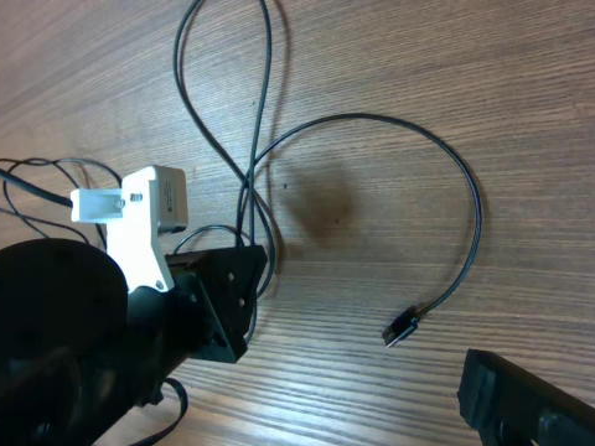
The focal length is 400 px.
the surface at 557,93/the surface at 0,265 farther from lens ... surface at 557,93
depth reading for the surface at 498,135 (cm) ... 27
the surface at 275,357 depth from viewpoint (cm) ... 37
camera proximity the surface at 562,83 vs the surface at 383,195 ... surface at 562,83
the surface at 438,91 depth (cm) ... 28
